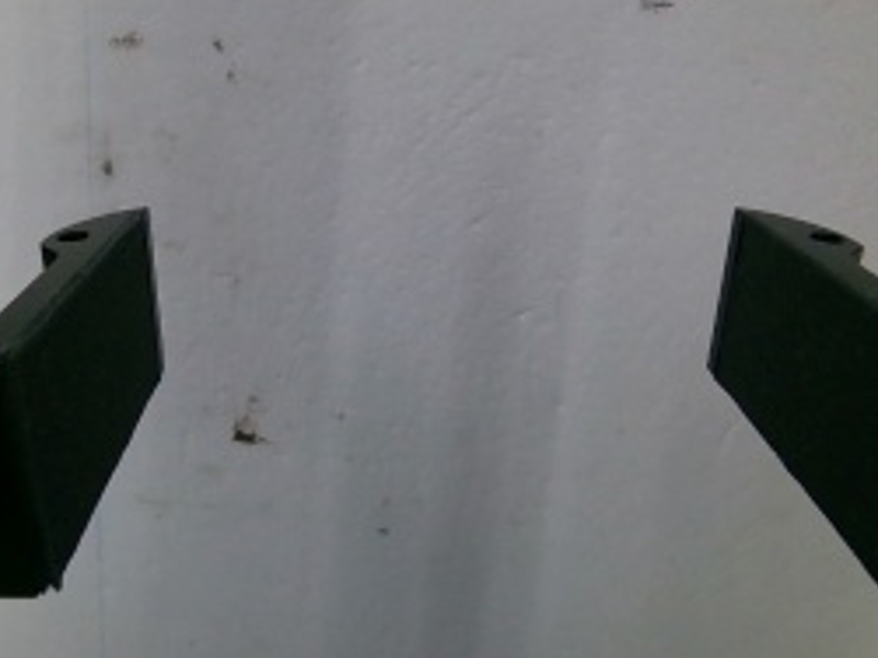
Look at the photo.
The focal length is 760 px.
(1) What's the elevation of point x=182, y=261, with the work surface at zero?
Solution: 0.0 centimeters
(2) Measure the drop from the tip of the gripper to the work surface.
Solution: 7.1 centimeters
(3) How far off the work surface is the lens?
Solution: 18.4 centimeters
